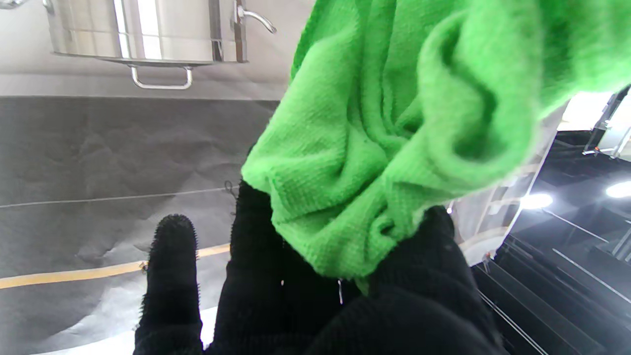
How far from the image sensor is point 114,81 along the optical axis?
421 millimetres

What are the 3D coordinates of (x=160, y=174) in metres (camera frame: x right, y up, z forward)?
(-0.268, 0.013, 0.490)

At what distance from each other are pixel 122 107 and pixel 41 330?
0.461 metres

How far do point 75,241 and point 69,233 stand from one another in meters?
0.019

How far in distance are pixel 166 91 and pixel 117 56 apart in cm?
8.2

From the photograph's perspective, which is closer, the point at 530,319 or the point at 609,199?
the point at 530,319

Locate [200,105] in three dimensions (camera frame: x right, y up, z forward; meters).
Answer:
(-0.188, 0.133, 0.472)

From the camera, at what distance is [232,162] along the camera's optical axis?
52.8 cm

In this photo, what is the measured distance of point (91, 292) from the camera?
51.2cm

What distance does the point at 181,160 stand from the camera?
49.4 centimetres

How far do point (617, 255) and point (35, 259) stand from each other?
5.083 meters

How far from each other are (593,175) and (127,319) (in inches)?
225.00

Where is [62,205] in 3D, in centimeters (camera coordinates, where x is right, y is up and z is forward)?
(-41.3, -4.1, 44.9)

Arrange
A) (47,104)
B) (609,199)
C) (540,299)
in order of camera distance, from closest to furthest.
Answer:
(47,104), (540,299), (609,199)

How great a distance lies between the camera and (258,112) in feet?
1.670

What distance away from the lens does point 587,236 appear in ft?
11.738

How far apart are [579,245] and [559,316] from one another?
1678mm

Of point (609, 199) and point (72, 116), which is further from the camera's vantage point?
point (609, 199)

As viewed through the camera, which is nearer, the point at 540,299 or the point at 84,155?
the point at 84,155

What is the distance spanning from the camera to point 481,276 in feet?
10.732

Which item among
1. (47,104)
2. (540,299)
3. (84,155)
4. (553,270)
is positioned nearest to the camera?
(47,104)

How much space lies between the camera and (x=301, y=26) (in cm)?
48.4

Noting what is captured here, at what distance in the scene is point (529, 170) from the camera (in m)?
1.125
